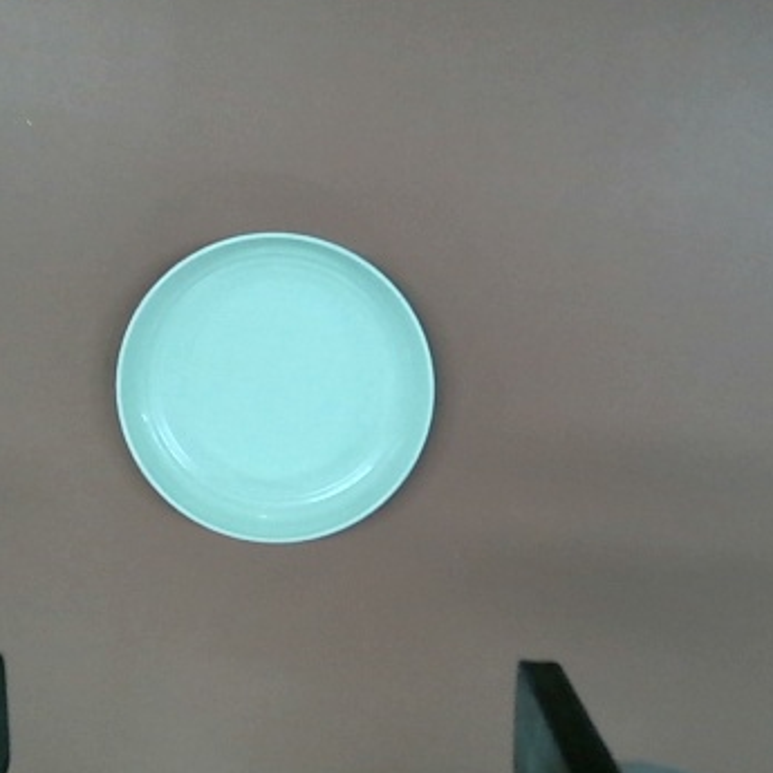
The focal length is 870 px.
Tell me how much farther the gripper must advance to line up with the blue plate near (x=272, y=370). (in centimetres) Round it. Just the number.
40
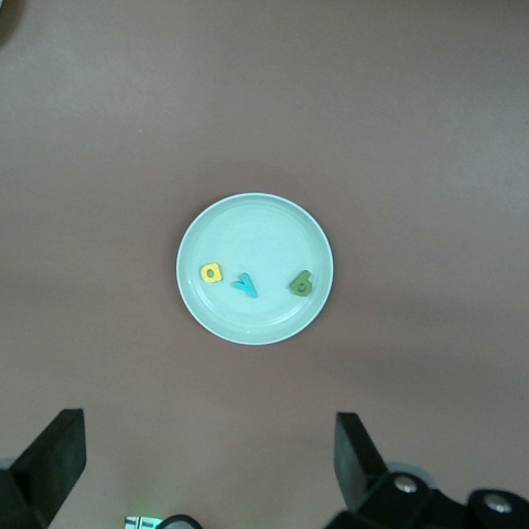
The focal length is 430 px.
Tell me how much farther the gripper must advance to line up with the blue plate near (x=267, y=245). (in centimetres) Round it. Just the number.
40
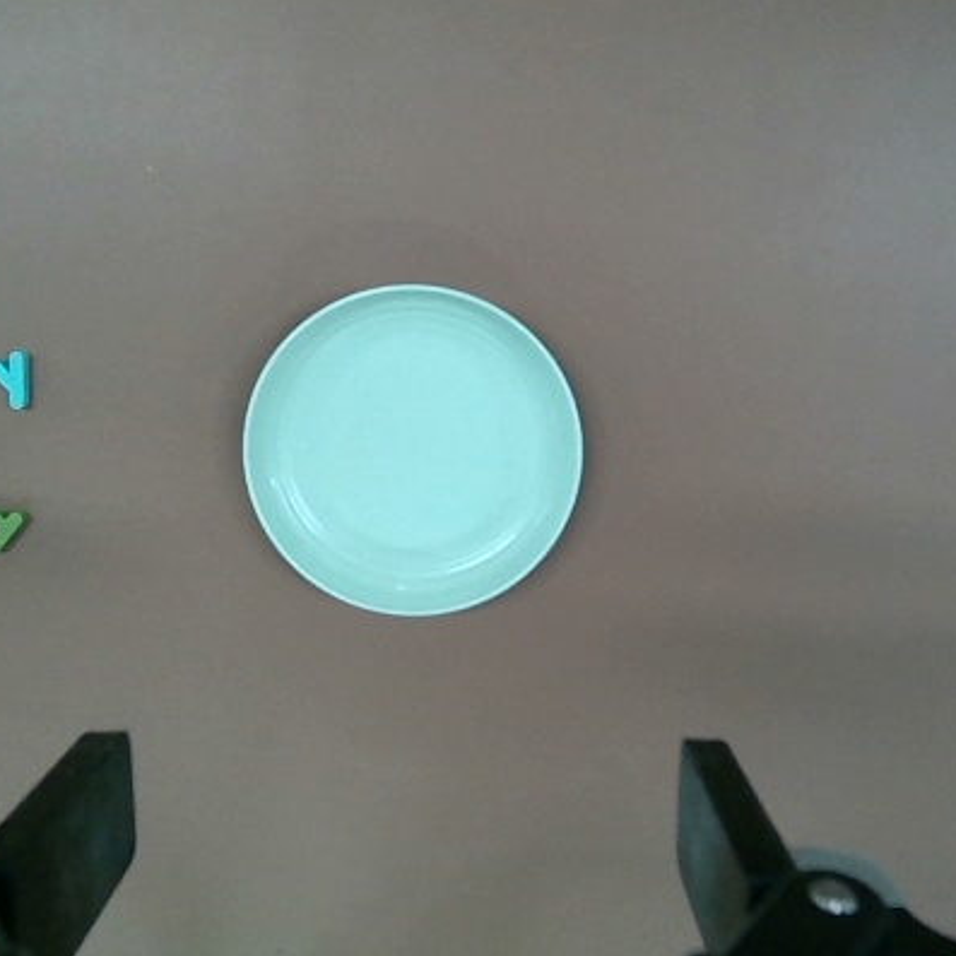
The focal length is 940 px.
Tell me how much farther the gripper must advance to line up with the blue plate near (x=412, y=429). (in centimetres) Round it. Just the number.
40
